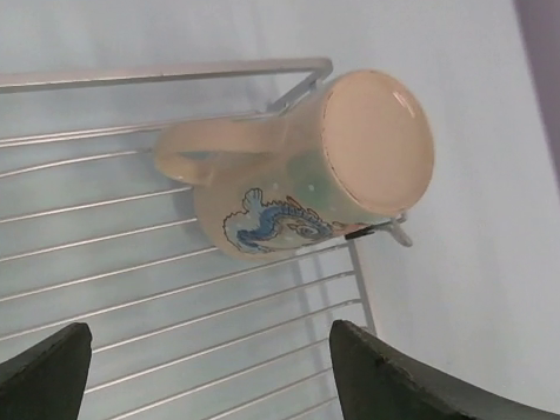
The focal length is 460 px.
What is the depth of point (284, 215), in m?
0.26
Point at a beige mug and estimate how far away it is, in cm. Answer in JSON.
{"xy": [298, 179], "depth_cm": 23.4}
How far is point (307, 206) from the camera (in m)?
0.24
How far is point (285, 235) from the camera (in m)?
0.28
